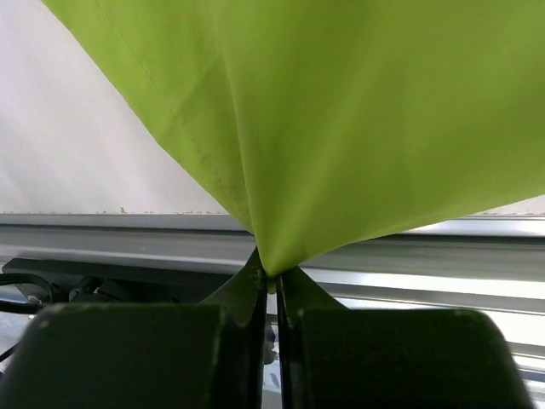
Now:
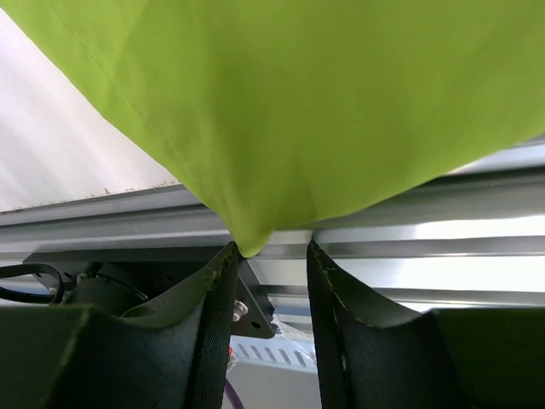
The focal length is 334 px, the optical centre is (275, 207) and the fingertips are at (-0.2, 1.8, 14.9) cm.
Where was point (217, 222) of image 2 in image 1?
[233, 252]
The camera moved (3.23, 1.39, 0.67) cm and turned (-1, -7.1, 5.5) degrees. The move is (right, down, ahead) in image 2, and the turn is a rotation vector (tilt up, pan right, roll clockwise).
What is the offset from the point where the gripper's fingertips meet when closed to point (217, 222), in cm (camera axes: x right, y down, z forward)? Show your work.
Match in image 1: (233, 252)
Lens distortion: small
Without the rotation = (233, 252) rotated by (1, 7.1, -5.5) degrees = (279, 248)
Disparity in x = 279 - 217 = 62 px
Pixels from centre = 279 - 275 = 4 px
Depth = (focal length * move right - pixels from centre * move ahead) / disparity = (334 * 3.23 - 4 * 0.67) / 62 = (1078.82 - 2.68) / 62 = 1076.14 / 62 = 17.4 cm
Right of the camera = (x - centre x) * depth / focal length = (217 - 275) * 17.4 / 334 = -3.0 cm
Down from the camera = (y - centre y) * depth / focal length = (222 - 207) * 17.4 / 334 = 0.8 cm
Offset = (right, down, depth) - fingertips = (-3.0, 0.8, 17.4) - (-0.2, 1.8, 14.9) = (-2.8, -1.0, 2.5) cm
Is that point where the fingertips would close? no
